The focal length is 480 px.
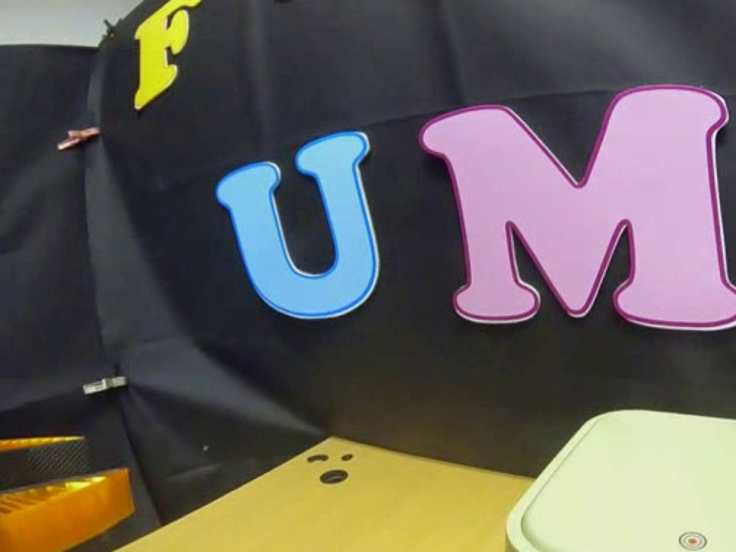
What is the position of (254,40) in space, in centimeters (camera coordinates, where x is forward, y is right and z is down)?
(68.2, -19.0, -46.6)

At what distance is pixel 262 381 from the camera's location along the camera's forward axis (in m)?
0.912

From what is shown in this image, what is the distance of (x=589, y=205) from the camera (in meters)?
0.459

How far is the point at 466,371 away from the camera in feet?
2.085

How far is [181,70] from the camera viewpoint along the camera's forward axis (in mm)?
777

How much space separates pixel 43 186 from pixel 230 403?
74.0 cm

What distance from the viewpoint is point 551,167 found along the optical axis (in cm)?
47.7

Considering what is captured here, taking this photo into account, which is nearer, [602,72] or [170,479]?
[602,72]

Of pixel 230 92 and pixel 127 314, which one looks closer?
pixel 230 92

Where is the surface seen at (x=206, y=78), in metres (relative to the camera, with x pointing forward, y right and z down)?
(0.750, -0.288, -0.426)

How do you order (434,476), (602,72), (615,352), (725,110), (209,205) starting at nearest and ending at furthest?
(725,110)
(602,72)
(615,352)
(434,476)
(209,205)

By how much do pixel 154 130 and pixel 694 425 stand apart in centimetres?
101.5

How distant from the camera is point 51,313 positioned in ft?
2.849

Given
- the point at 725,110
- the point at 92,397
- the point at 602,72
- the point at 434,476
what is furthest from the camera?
the point at 92,397

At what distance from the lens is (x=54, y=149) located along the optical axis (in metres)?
0.892

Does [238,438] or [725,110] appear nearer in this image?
[725,110]

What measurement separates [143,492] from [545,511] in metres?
1.068

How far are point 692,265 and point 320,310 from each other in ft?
1.770

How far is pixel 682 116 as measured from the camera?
0.368 meters

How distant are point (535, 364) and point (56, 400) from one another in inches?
37.85

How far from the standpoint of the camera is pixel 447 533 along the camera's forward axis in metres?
0.544

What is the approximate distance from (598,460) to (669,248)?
288mm

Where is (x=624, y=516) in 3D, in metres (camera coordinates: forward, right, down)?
(0.184, 0.133, 0.132)
